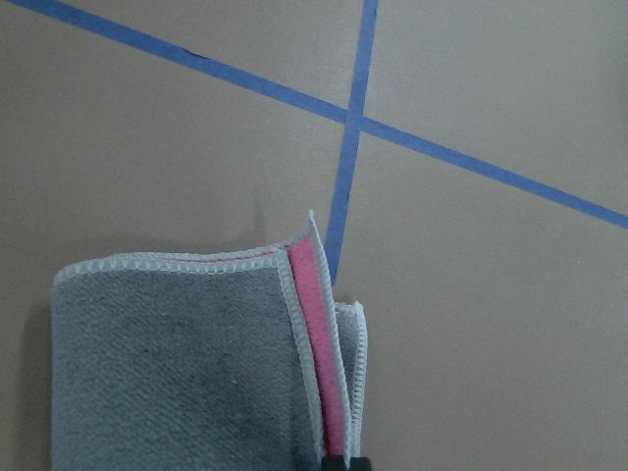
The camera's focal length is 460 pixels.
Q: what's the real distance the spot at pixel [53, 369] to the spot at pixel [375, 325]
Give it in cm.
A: 15.1
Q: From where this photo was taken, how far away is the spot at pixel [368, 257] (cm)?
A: 25.5
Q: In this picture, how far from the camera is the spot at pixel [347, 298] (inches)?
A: 9.6
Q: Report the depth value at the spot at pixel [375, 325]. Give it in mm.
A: 244
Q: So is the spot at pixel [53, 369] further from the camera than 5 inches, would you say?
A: yes
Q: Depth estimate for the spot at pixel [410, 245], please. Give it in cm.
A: 26.6
